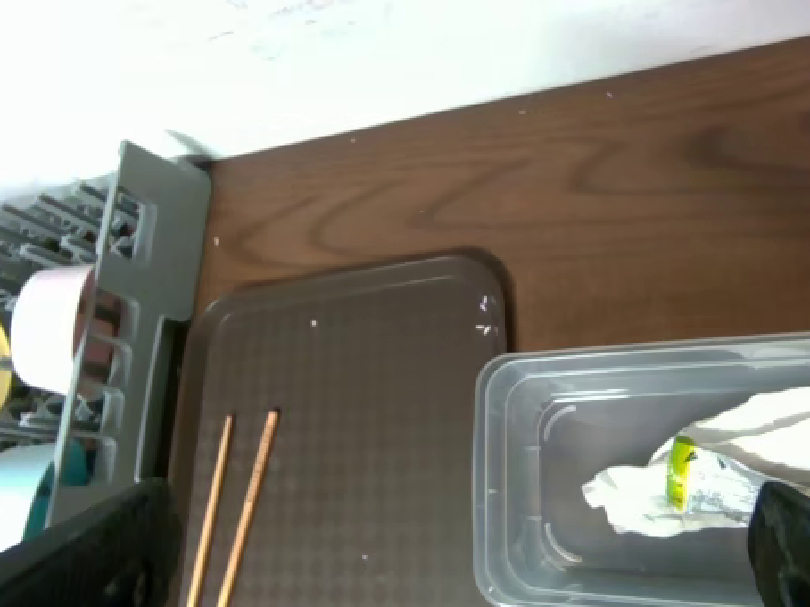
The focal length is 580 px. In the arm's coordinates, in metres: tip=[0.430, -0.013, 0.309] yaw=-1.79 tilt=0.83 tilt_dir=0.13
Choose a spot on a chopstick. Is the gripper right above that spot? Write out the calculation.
Chopstick: pixel (273, 416)
Spot straight below the gripper: (626, 526)
Error right in the image ≈ -0.277 m
Error up in the image ≈ 0.083 m
Image right, in the arm's axes = (cos(yaw), sin(yaw)) = (cos(-1.79), sin(-1.79)) = (-0.217, -0.976)
Image up, in the arm's axes = (-sin(yaw), cos(yaw)) = (0.976, -0.217)
Move = error right × image right + error up × image up = -0.277 × (-0.217, -0.976) + 0.083 × (0.976, -0.217) = (0.141, 0.252) m
Goal = tip + move = (0.430, -0.013) + (0.141, 0.252) = (0.571, 0.239) m
Distance to move = √(0.141² + 0.252²) = 0.289 m
Lined up (within 0.02 m)? 0.289 ≥ 0.02, so no
